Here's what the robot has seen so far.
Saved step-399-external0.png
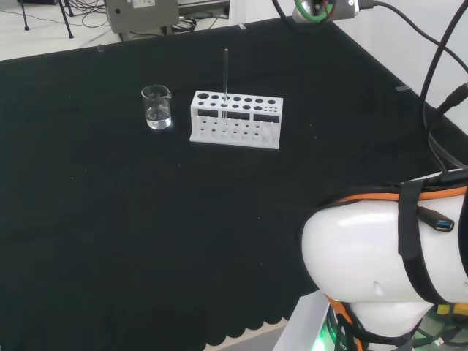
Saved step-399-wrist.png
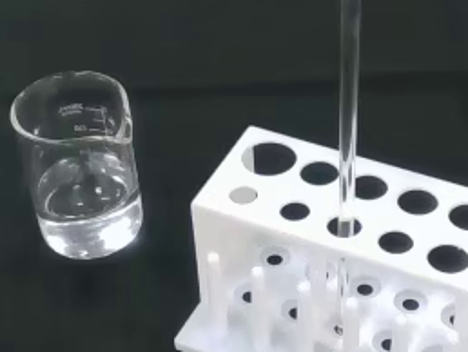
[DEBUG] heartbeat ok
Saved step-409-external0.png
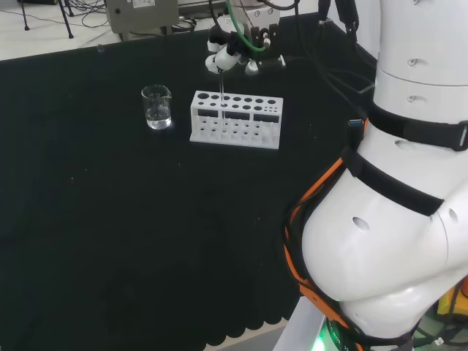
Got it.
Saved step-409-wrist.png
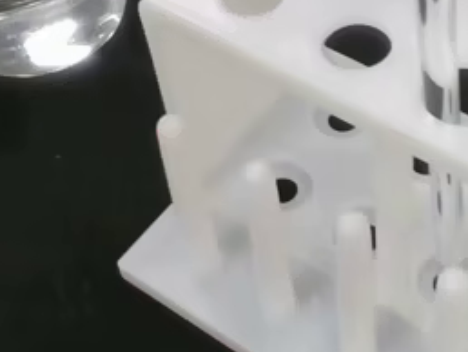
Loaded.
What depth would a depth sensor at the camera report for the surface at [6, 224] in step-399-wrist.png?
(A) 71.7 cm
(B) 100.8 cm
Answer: A
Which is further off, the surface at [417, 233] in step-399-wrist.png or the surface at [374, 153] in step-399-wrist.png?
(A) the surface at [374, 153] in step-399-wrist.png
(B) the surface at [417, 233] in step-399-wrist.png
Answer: A
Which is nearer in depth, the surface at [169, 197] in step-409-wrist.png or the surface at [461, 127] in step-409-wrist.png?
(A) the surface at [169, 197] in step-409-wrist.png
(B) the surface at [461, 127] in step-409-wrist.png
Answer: B
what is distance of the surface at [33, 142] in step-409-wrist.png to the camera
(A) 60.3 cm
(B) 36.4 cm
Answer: B
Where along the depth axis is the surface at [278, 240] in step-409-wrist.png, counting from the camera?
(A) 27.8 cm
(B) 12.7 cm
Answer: A
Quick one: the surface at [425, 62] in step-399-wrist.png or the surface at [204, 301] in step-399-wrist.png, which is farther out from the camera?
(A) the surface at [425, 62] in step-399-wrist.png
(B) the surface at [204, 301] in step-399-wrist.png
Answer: A
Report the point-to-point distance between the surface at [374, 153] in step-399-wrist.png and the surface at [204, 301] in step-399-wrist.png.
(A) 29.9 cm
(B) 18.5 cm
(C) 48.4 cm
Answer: B
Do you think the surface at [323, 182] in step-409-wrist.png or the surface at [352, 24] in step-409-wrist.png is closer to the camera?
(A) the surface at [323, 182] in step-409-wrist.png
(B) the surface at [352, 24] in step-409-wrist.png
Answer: B
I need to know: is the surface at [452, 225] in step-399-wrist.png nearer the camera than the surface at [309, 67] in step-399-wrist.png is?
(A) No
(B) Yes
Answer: B
